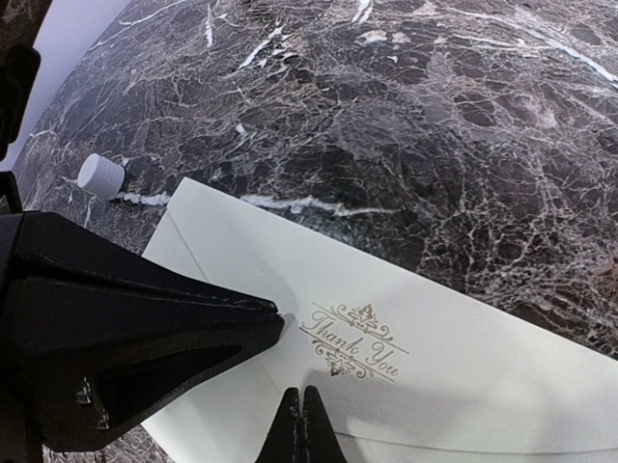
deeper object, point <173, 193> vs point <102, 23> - point <102, 23>
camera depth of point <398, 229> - 10.7 centimeters
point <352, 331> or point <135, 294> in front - point <135, 294>
